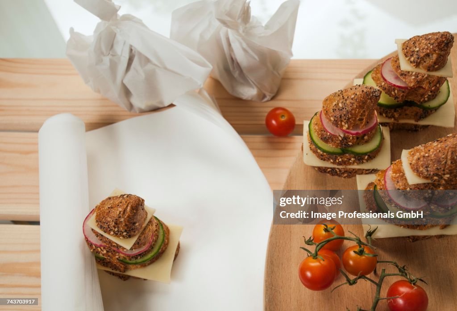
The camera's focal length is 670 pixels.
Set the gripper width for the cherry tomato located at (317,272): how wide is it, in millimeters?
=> Approx. 26 mm
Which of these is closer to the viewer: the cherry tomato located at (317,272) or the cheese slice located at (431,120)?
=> The cherry tomato
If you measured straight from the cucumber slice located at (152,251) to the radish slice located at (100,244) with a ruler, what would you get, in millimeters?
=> Approx. 40 mm
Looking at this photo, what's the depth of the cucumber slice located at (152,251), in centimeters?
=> Approx. 51 cm
